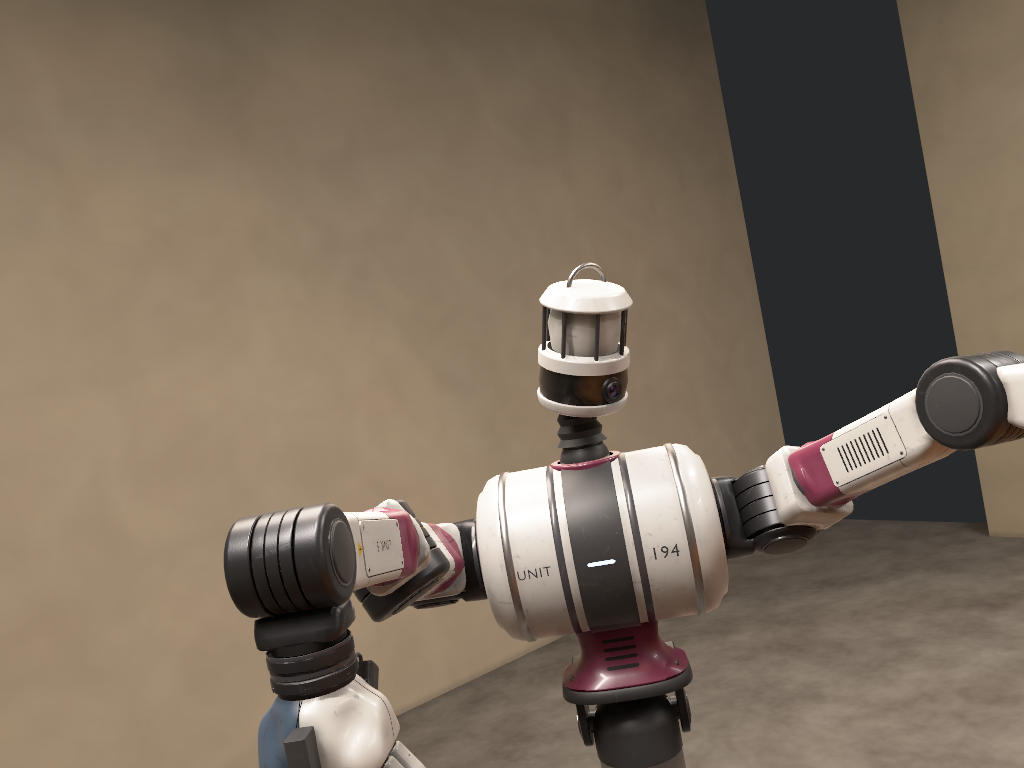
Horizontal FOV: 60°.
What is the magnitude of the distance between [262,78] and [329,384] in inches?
57.89

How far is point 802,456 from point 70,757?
3.365 meters

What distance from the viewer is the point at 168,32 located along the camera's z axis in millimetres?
3920

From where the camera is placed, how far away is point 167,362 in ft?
12.411

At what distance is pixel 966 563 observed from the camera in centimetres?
495.9

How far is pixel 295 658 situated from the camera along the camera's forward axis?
586mm

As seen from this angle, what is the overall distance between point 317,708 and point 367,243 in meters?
4.024

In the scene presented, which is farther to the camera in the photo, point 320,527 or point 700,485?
point 700,485

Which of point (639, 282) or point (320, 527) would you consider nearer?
point (320, 527)

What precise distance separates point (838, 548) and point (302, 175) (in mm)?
3998

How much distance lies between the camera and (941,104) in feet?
16.957

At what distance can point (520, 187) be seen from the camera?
513.5 centimetres

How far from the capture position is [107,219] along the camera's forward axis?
3.684 m

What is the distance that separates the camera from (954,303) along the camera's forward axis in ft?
17.383

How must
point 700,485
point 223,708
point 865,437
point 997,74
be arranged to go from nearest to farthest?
point 865,437 < point 700,485 < point 223,708 < point 997,74

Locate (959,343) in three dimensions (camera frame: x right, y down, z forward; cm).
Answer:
(267.2, -24.2, 531.5)

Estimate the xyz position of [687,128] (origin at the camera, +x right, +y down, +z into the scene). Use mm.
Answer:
(1214, -1767, 6155)

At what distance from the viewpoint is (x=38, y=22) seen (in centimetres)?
358.9

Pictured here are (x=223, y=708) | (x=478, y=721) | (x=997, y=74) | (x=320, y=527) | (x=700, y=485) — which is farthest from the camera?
(x=997, y=74)

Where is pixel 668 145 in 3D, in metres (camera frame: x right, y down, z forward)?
(1.056, -1.610, 6.009)

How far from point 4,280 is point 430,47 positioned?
2503 millimetres

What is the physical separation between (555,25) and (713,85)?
1.516 m

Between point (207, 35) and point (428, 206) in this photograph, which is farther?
point (428, 206)
